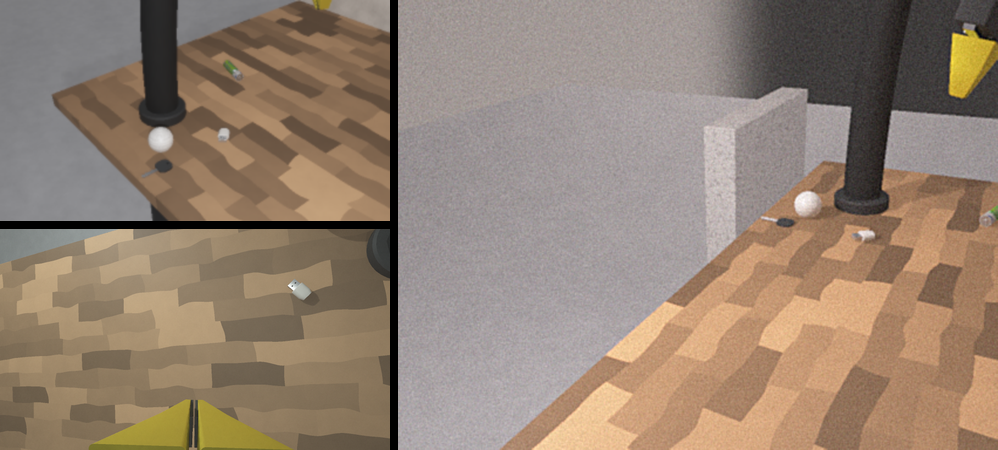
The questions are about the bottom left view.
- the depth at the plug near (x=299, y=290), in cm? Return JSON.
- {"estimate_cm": 30.6}
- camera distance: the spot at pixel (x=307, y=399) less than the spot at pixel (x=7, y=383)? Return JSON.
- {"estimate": true}
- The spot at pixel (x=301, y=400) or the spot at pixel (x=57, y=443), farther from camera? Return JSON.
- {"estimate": "spot at pixel (x=57, y=443)"}
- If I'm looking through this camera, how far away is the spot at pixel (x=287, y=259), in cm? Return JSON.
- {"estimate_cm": 32.2}
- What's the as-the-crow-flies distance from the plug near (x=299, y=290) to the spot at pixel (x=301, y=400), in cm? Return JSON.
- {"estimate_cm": 16.1}
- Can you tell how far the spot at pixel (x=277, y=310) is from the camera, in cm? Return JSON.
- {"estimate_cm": 32.6}
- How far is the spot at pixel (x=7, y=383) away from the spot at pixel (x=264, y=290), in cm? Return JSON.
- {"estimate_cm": 63.1}
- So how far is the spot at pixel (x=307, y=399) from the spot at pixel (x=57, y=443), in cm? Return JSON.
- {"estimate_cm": 51.5}
